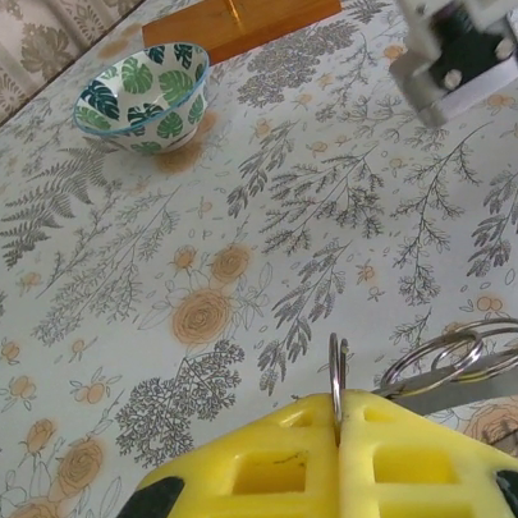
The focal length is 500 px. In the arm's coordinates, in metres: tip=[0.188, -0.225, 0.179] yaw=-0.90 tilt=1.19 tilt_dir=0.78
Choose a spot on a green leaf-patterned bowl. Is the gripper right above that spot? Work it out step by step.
Green leaf-patterned bowl: pixel (145, 104)
Spot straight below the gripper: below the image
Gap right in the image ≈ -0.217 m
Gap up in the image ≈ 0.368 m
Image right, in the arm's axes = (cos(yaw), sin(yaw)) = (cos(-0.90), sin(-0.90)) = (0.622, -0.783)
Image up, in the arm's axes = (-sin(yaw), cos(yaw)) = (0.783, 0.622)
Move = gap right * image right + gap up * image up = -0.217 * (0.622, -0.783) + 0.368 * (0.783, 0.622) = (0.153, 0.399) m
Goal = tip + move = (0.188, -0.225) + (0.153, 0.399) = (0.341, 0.174) m
Length of the move = sqrt(0.153^2 + 0.399^2) = 0.427 m
Lined up (within 0.02 m)? 0.427 >= 0.02, so no
